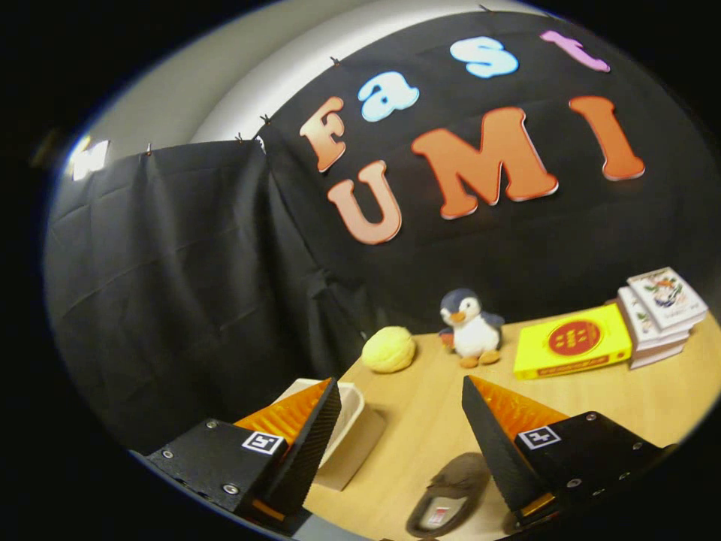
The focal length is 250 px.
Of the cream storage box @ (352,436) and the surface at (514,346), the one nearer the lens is the cream storage box @ (352,436).
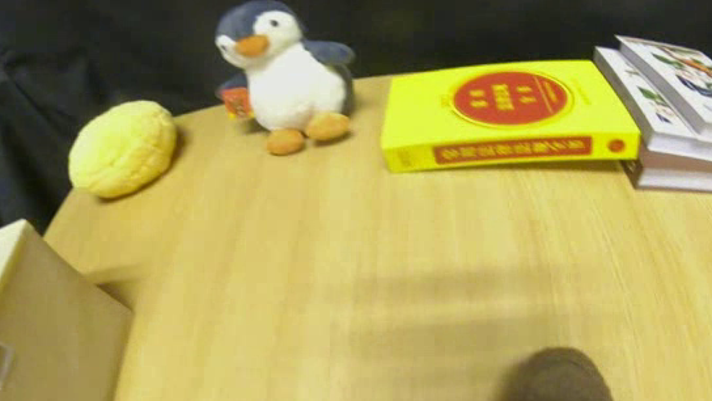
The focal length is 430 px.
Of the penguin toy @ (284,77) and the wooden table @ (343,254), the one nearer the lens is the wooden table.
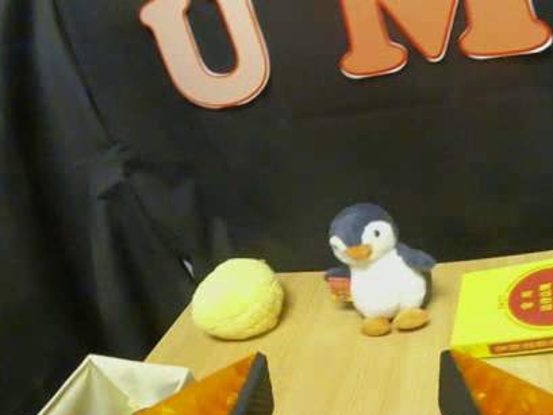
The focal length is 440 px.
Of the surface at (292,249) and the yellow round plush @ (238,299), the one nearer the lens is the yellow round plush @ (238,299).
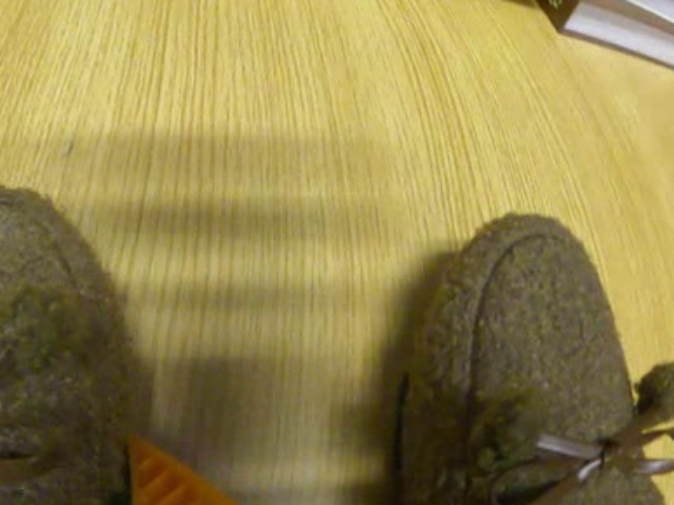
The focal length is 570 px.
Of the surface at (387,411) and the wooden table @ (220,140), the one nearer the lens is the surface at (387,411).
